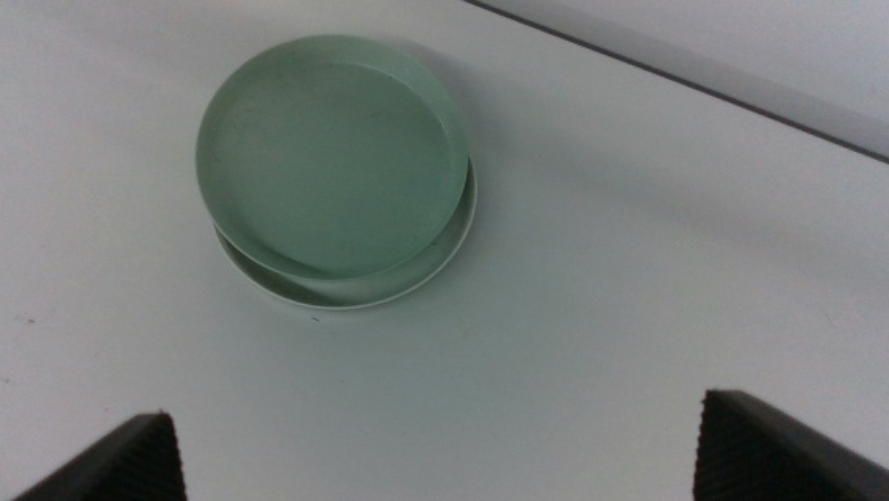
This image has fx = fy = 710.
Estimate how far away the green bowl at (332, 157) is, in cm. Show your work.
Physical span ≈ 18.6 cm
Opposite edges: (201, 193), (468, 149)
Span in pixels = sqrt((468 - 201)^2 + (193 - 149)^2) = 271 px
Distance = focal length * physical span / span in pixels = 710 * 18.6 / 271 = 48.7 cm
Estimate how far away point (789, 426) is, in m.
0.099
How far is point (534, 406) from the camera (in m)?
0.442
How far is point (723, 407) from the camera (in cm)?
10.8
